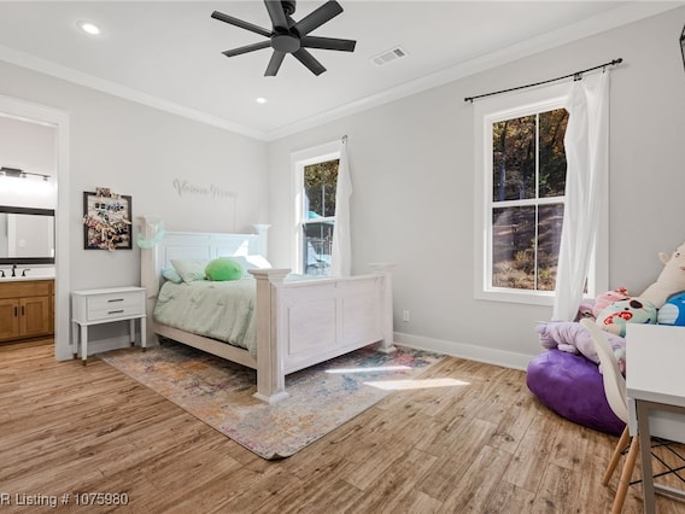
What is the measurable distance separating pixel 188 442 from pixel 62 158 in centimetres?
312

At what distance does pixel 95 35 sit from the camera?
9.24 feet

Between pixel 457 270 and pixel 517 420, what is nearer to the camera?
pixel 517 420

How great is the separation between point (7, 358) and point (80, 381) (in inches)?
52.7

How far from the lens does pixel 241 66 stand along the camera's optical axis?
3363 mm

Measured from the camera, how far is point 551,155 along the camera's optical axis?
3164 millimetres

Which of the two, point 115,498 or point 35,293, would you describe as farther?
point 35,293

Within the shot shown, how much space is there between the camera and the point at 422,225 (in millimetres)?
3749

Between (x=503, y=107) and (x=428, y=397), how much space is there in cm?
262

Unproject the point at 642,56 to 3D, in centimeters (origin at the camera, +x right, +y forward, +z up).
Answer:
(219, 266, 147)

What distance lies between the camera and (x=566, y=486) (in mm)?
1619

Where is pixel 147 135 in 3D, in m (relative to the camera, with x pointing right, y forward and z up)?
(-2.26, 3.93, 1.40)

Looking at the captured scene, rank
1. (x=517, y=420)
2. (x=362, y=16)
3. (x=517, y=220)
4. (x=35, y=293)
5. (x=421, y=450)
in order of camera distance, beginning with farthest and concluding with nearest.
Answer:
(x=35, y=293) > (x=517, y=220) > (x=362, y=16) > (x=517, y=420) > (x=421, y=450)

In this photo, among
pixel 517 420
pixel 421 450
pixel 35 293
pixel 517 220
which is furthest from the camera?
pixel 35 293

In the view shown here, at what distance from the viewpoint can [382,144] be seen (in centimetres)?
405

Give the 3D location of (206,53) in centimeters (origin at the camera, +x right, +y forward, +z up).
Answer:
(-124, 312, 185)

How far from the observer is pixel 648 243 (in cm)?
264

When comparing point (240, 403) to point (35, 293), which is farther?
point (35, 293)

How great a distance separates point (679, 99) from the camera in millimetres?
2542

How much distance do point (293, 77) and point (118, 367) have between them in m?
3.30

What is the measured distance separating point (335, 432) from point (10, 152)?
5.23m

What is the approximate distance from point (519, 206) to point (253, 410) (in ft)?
9.37

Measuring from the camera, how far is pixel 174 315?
3.50m
